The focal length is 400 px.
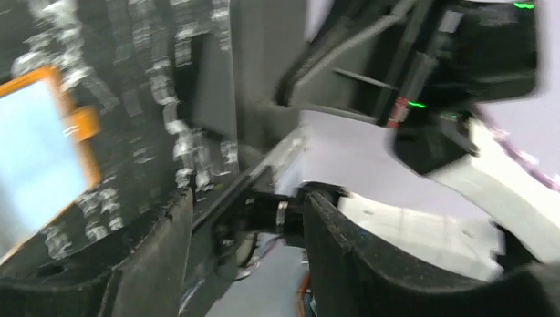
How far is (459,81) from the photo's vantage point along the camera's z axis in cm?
31.0

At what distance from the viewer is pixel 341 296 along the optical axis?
86mm

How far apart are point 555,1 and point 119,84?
0.621 m

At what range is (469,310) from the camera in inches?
1.72

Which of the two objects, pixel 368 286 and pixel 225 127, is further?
pixel 225 127

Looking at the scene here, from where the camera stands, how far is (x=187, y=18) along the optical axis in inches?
17.06

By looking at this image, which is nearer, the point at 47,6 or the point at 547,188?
the point at 47,6

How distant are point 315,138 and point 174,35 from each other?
0.479 meters

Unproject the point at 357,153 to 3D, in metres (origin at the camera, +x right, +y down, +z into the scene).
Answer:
(0.156, -0.011, 0.825)

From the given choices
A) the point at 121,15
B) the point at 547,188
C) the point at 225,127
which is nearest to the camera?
the point at 121,15

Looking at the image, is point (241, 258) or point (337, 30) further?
point (241, 258)

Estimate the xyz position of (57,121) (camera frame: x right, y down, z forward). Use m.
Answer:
(-0.159, -0.026, 0.269)

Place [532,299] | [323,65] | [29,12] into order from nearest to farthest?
[532,299]
[323,65]
[29,12]

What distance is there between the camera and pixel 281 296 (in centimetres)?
80.2

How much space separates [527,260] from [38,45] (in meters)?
0.516

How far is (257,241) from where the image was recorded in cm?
66.7

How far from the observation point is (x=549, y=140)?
679 millimetres

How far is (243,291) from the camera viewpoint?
0.632m

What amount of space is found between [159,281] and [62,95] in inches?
9.84

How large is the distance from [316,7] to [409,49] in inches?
20.31

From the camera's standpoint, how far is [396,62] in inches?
9.38

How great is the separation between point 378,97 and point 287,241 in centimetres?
36.2

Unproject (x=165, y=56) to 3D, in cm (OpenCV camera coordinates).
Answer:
(-12.0, -10.7, 40.4)
